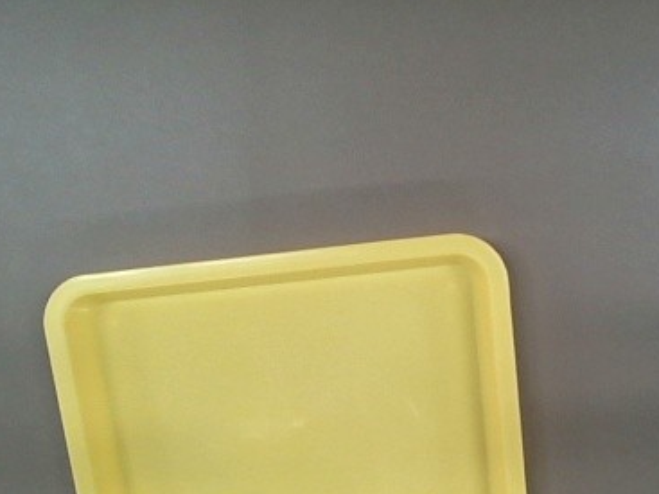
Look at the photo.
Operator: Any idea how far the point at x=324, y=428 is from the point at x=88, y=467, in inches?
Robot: 6.9
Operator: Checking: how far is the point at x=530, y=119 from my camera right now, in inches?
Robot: 19.5
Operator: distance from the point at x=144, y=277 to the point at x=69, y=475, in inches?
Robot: 7.1
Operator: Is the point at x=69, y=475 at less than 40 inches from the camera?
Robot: yes
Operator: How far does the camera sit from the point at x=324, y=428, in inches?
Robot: 20.8
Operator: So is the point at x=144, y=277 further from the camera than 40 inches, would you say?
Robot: no
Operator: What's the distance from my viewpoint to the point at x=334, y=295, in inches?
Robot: 20.5
